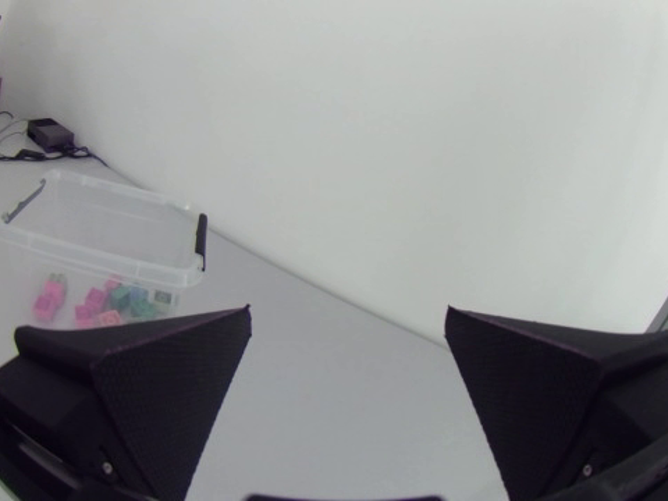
Query: Compute the depth of the spot at pixel 567,139 in camera coordinates. [meters]
Result: 0.509 metres.
Query: The spot at pixel 511,302 is how far from the camera in meters?
Result: 0.660 metres.
Query: The spot at pixel 500,18 and the spot at pixel 586,290: which of them is farther from the lens?
Result: The spot at pixel 586,290.
Query: Depth to the spot at pixel 311,36, please. [meters]
Result: 0.559 metres.
Query: Estimate the camera's range to the spot at pixel 475,306. [meters]
Result: 0.682 metres.
Query: Report the depth value at the spot at pixel 270,292. [meters]
Result: 0.648 metres.
